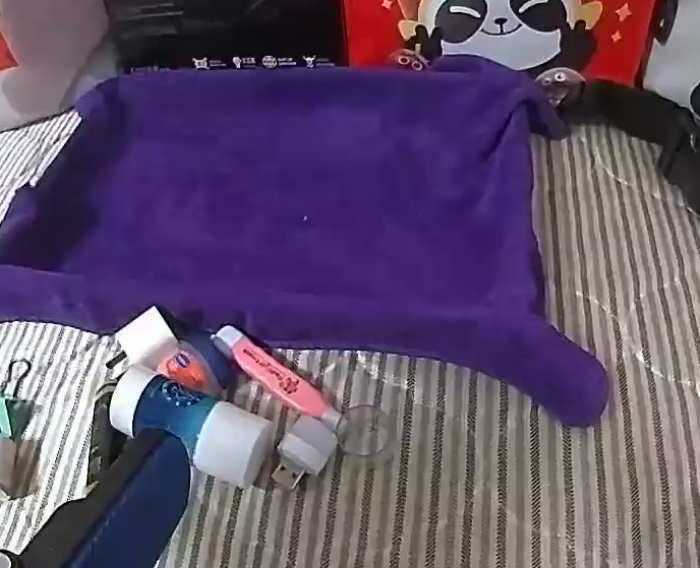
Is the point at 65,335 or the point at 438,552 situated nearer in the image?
the point at 438,552

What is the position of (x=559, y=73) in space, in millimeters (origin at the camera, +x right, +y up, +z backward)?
(154, 159, -434)

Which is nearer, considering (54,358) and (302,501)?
(302,501)

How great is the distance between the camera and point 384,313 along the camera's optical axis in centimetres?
30.8

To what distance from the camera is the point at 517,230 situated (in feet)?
1.091

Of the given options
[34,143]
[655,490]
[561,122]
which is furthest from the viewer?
[34,143]

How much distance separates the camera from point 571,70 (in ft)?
1.415

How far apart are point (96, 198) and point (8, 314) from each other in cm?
10.8

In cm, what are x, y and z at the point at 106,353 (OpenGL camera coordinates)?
(-14.7, -4.2, -35.5)

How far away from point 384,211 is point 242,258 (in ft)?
0.305

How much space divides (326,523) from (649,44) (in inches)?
15.71

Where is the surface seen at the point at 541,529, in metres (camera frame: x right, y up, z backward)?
(0.085, -0.115, -0.263)

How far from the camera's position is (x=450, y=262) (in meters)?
0.359

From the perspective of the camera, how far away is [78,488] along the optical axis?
11.95 inches

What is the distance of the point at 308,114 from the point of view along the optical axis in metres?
0.453

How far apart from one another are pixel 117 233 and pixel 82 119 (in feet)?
0.369

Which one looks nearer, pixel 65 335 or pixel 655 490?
pixel 655 490

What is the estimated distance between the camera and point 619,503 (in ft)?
0.863

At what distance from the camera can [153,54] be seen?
50.3cm

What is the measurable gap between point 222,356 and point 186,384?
25mm

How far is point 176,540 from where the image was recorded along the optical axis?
281 mm

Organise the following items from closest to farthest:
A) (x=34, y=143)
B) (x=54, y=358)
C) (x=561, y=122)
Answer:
(x=54, y=358) → (x=561, y=122) → (x=34, y=143)
